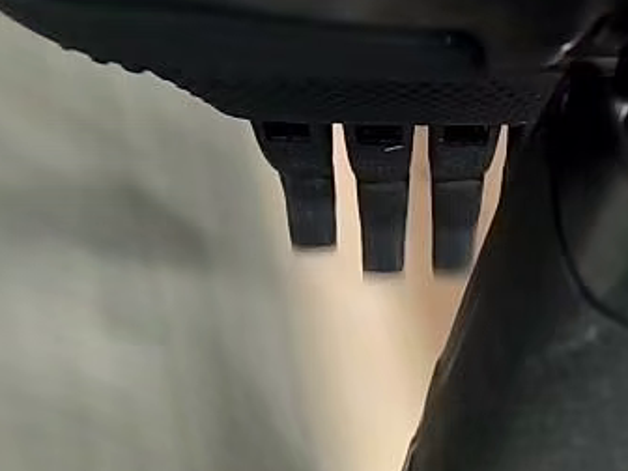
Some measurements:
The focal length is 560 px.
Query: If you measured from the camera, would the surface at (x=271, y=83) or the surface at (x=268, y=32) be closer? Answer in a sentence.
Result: For the surface at (x=271, y=83) versus the surface at (x=268, y=32), closer to the camera is the surface at (x=268, y=32).
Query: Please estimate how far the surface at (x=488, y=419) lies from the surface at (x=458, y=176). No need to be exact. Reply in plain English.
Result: Straight-line distance, the surface at (x=488, y=419) to the surface at (x=458, y=176): 3 inches.
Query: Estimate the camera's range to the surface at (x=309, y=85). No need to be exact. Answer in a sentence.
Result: In camera coordinates, the surface at (x=309, y=85) has a depth of 3 inches.
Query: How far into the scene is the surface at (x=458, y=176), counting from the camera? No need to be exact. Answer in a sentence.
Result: The picture puts the surface at (x=458, y=176) at a depth of 6 inches.
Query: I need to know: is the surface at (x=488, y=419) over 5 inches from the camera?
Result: no
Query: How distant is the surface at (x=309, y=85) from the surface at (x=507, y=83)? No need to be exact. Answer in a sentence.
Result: The straight-line distance between the surface at (x=507, y=83) and the surface at (x=309, y=85) is 1 inch.
